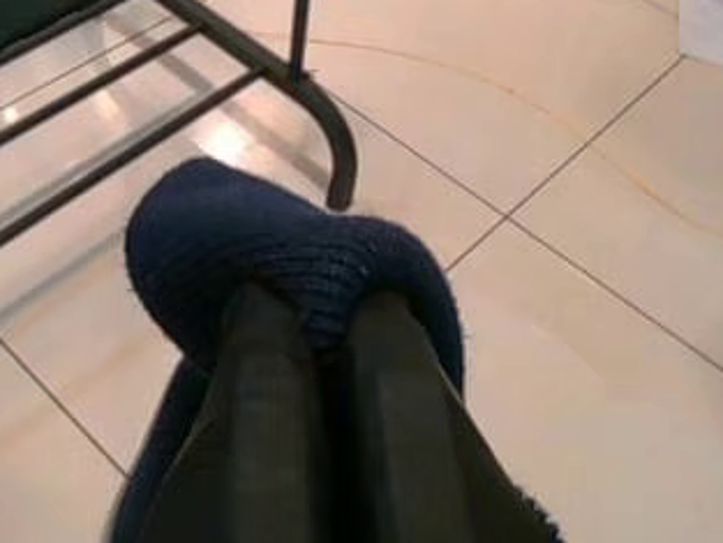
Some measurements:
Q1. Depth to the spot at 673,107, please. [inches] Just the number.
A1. 52.2

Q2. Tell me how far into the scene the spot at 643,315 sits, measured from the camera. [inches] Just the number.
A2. 43.1

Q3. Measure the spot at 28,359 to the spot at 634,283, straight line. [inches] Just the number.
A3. 26.7

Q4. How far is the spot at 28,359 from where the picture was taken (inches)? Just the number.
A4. 35.5

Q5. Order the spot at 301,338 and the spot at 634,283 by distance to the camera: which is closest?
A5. spot at 301,338

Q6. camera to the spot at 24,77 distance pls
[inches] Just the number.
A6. 44.0

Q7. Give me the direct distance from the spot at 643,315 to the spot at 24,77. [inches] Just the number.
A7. 31.0

